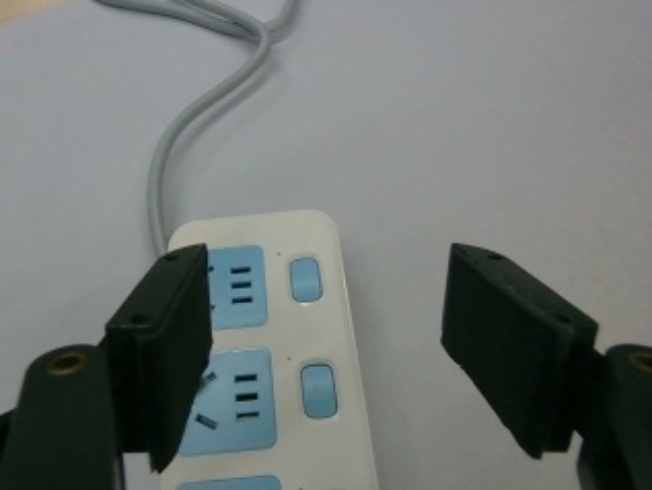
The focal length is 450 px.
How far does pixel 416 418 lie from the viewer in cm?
18.1

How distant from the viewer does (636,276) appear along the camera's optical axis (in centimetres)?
21.4

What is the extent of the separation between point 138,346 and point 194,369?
20mm

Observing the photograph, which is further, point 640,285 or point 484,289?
point 640,285

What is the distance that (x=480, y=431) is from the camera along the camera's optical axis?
18.0 cm

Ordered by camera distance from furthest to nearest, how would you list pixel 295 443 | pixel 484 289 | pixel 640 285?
1. pixel 640 285
2. pixel 295 443
3. pixel 484 289

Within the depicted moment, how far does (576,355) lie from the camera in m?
0.07

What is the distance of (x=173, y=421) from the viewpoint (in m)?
0.07

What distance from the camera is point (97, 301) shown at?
19.7 cm

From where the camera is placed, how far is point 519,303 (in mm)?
80

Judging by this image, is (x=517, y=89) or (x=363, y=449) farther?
(x=517, y=89)

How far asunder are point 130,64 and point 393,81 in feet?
0.54

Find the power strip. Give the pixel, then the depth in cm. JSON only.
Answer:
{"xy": [268, 338], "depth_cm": 16.4}

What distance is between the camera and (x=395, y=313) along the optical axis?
201mm

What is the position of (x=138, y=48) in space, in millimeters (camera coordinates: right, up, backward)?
(-121, 127, -278)

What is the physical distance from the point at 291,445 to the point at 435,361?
0.07 metres

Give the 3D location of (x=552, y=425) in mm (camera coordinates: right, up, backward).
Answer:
(37, -30, -76)

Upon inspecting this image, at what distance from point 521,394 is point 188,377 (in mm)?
59
